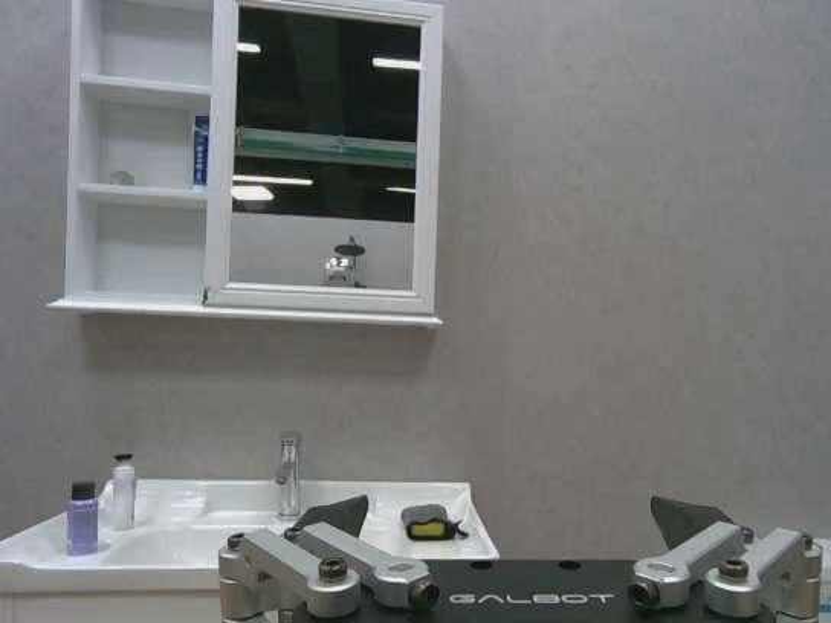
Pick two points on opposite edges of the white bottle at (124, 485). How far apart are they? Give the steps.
Physical size ≈ 14.8 cm
Opposite edges: (124, 454), (124, 529)
Apparent size = 529 − 454 = 75 px
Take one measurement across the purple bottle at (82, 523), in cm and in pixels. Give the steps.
Physical size ≈ 12.4 cm
Opposite edges: (81, 555), (84, 483)
Apparent size = √((84 − 81)² + (555 − 483)²) = 72 px
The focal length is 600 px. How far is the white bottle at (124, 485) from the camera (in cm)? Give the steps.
Distance = focal length × physical size ÷ apparent size = 600 × 14.8 ÷ 75 = 118.4 cm
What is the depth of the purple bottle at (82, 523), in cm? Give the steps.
Distance = focal length × physical size ÷ apparent size = 600 × 12.4 ÷ 72 = 103.3 cm
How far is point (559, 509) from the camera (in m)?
1.477
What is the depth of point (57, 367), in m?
1.308
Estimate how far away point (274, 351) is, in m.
1.373
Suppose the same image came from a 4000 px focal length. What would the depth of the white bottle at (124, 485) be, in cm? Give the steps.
Distance = focal length × physical size ÷ apparent size = 4000 × 14.8 ÷ 75 = 789.3 cm
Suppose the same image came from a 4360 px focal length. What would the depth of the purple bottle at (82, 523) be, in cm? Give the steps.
Distance = focal length × physical size ÷ apparent size = 4360 × 12.4 ÷ 72 = 750.9 cm
